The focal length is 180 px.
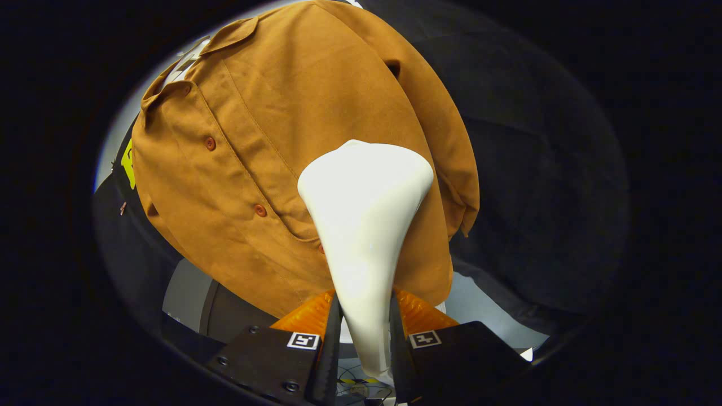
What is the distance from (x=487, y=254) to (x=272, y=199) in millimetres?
842

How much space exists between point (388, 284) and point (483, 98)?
55.8 centimetres

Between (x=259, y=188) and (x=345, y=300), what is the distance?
5.39 inches

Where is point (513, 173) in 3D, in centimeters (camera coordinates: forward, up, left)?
(40.6, 12.5, -43.7)

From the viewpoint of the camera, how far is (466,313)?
671 millimetres

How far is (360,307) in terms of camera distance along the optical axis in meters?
0.11

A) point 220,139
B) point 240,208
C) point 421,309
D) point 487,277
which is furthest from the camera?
point 487,277

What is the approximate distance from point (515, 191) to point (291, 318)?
24.70 inches

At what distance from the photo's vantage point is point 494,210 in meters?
0.54

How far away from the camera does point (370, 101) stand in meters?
0.13

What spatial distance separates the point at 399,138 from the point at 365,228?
0.09m

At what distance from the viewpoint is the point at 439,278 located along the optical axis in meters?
0.24

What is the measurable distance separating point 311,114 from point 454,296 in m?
1.00

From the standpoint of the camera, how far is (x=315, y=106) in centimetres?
12.6

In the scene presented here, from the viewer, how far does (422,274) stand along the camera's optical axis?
228 mm

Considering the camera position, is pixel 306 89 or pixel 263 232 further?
pixel 263 232

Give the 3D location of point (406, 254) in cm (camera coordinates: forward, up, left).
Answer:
(20.5, -5.8, -4.8)

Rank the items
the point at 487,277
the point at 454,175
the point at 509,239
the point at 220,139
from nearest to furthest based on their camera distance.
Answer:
the point at 220,139 < the point at 454,175 < the point at 509,239 < the point at 487,277

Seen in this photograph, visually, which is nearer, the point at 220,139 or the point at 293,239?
the point at 220,139

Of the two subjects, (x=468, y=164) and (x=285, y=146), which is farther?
(x=468, y=164)

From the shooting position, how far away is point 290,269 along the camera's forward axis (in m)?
0.21

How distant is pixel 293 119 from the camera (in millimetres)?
130

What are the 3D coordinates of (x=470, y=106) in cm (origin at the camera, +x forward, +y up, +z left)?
(39.5, 35.2, -31.0)
